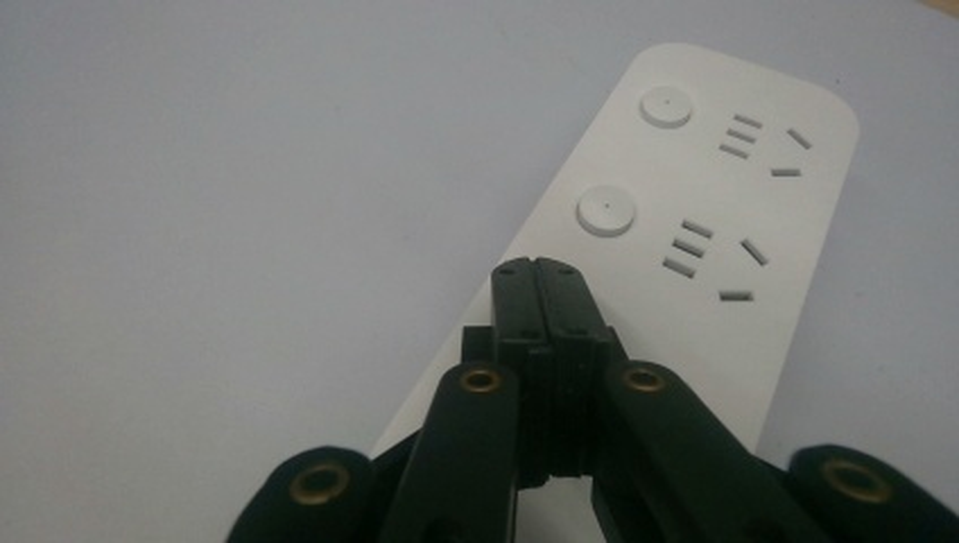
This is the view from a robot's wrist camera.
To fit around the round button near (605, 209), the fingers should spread 1.4cm.
